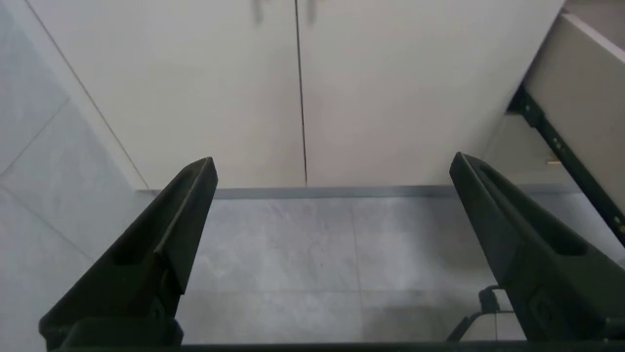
How far off is the spot at (307,122) from whoever took this picture in centimetres? Format: JSON
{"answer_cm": 68.4}
How far off is the spot at (267,186) from whoever took this picture in centimetres? Format: JSON
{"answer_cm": 84.6}
How far off is the spot at (45,230) from whoever took this picture in centimetres? Format: JSON
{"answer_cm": 56.7}
How far off is the spot at (146,196) from whoever took this picture in centimetres? Format: JSON
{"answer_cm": 90.9}
How far off is the spot at (264,260) from whoever took this picture in centimetres? Format: JSON
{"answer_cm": 85.2}
How far off is the spot at (120,147) from whoever took this picture in centimetres? Format: JSON
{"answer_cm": 73.1}
Let me know whether the spot at (589,171) is farther from the camera than 95cm. Format: JSON
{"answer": false}
